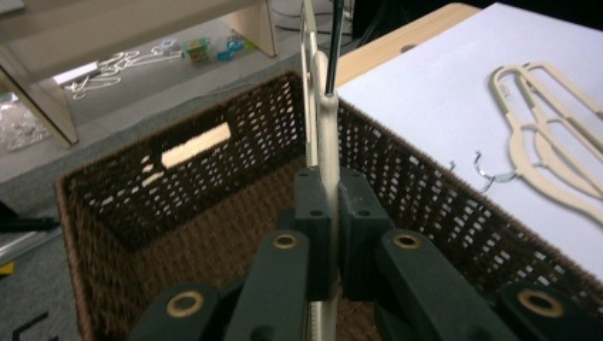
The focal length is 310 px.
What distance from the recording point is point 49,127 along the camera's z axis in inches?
52.16

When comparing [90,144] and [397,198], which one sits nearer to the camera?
[397,198]

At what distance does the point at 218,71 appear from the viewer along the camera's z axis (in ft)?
5.661

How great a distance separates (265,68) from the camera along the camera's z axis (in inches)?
67.26

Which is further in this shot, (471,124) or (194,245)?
(471,124)

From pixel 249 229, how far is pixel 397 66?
387 millimetres

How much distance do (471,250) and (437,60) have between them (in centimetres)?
40.4

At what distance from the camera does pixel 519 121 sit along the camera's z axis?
1.412 ft

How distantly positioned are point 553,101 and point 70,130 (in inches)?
70.59

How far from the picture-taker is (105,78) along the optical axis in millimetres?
1785

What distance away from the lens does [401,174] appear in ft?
0.901

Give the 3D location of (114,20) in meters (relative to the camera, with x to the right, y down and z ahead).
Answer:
(-0.768, -0.616, 1.254)

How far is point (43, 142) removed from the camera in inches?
57.54

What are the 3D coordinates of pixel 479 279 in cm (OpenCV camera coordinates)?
(14.7, 9.0, 25.3)

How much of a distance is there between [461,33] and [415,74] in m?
0.173

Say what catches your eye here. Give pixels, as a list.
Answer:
- hanger [324,131]

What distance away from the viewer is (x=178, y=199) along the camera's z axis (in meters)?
0.352

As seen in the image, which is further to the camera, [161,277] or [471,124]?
[471,124]
